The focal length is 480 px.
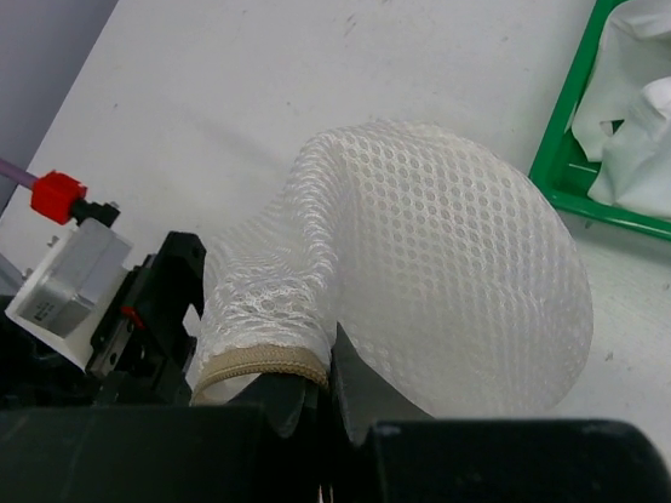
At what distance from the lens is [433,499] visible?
0.098 ft

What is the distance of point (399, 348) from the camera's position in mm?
173

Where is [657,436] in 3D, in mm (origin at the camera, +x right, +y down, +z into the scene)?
(229, 132, 338)

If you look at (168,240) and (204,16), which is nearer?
(168,240)

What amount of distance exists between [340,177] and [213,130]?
14.51 inches

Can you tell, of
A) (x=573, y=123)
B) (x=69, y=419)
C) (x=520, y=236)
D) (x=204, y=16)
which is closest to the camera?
(x=69, y=419)

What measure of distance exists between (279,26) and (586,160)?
321 mm

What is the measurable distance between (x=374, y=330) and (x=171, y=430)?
139 mm

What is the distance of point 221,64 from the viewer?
0.504m

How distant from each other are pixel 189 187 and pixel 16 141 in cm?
28.2

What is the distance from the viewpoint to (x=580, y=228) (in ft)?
1.220

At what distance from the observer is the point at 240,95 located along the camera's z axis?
49.1 cm

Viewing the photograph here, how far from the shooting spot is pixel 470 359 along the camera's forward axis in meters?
0.182

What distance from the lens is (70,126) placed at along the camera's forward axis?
1.857 feet

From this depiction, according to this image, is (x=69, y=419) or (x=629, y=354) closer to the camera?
(x=69, y=419)

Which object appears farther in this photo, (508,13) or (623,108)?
(508,13)

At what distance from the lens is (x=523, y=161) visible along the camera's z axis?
39.2 cm

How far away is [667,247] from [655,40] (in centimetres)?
14.5

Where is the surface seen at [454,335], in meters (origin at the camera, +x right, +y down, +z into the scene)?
(0.045, 0.031, 0.180)

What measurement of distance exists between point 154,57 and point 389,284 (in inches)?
19.22

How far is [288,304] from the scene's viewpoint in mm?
113

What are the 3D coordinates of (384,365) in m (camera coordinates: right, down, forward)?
(0.017, 0.040, 0.169)

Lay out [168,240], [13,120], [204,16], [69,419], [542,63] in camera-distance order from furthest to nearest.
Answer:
[13,120]
[204,16]
[542,63]
[168,240]
[69,419]
